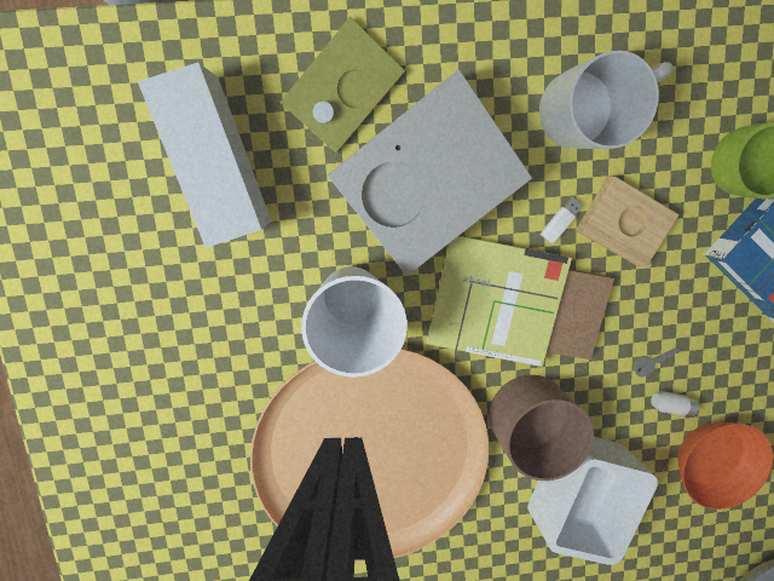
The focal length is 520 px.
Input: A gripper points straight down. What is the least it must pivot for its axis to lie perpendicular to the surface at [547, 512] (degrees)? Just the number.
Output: 90
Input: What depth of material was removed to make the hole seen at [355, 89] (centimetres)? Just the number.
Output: 0.4
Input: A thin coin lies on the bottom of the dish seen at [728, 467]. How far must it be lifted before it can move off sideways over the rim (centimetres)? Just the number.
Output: 2.5
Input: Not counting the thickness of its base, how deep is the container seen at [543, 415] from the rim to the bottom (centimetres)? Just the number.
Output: 5.3
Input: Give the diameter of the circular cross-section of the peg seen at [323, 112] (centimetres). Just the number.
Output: 1.6
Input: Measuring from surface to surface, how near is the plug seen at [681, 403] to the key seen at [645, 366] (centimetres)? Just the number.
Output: 2.1
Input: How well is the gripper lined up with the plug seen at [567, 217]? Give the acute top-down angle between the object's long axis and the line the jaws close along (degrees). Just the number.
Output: 51
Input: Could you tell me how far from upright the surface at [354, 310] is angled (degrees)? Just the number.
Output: 90
